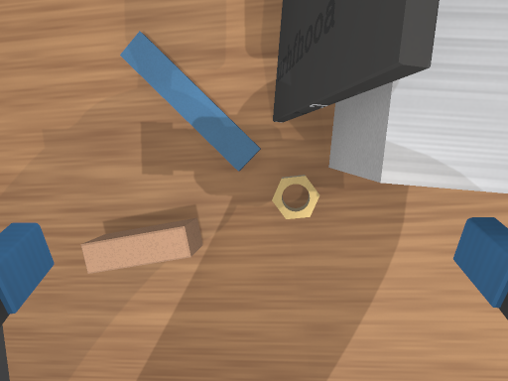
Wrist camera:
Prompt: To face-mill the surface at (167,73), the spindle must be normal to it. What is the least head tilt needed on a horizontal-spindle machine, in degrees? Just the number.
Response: 90

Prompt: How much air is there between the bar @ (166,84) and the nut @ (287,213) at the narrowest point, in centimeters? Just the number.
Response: 1.7

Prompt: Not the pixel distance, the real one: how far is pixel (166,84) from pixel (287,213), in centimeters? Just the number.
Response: 8.5

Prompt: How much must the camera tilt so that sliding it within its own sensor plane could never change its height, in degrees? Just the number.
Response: 9

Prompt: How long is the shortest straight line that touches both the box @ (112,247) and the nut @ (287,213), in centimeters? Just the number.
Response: 4.0

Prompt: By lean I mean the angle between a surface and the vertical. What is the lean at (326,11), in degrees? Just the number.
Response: 14

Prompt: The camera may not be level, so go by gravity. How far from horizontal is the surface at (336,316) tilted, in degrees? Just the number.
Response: 0

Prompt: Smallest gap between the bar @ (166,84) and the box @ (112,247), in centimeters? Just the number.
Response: 3.3

